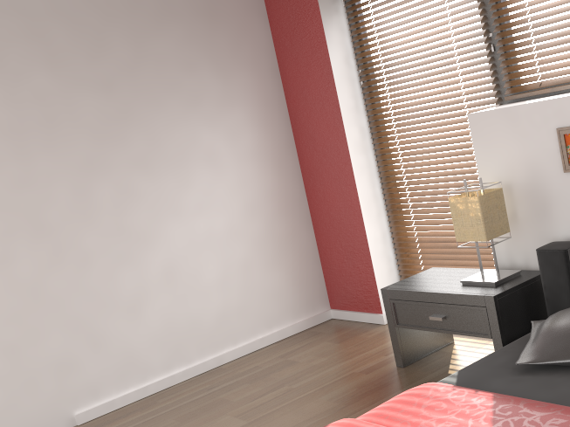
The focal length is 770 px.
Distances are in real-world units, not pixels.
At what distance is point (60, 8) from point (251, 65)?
128 centimetres

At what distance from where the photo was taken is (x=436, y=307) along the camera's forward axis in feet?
12.3

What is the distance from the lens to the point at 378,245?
16.0 feet

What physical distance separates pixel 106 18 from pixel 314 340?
90.4 inches

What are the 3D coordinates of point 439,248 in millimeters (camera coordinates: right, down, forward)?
(900, 206, 4607)

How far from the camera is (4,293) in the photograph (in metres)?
3.95

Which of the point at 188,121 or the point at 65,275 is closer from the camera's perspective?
the point at 65,275

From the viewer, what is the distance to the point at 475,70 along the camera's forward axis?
4.13 metres

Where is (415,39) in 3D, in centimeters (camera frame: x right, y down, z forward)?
(72, -96, 438)

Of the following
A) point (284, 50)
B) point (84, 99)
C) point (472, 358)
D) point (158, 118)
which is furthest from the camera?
point (284, 50)

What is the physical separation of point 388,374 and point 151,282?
4.78 feet

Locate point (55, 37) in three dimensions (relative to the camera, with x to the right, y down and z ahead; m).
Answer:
(-1.25, -0.96, 4.17)

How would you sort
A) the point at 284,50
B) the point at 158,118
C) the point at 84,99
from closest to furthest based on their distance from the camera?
the point at 84,99, the point at 158,118, the point at 284,50

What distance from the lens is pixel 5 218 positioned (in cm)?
397

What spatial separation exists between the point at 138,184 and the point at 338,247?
4.58 ft

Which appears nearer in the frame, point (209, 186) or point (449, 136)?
point (449, 136)

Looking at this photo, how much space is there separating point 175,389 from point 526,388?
7.58 feet

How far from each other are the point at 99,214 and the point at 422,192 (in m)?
1.88

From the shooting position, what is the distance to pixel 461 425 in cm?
243

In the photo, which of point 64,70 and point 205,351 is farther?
point 205,351

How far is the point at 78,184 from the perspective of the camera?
13.9 ft

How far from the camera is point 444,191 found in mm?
4494

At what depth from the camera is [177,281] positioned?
180 inches
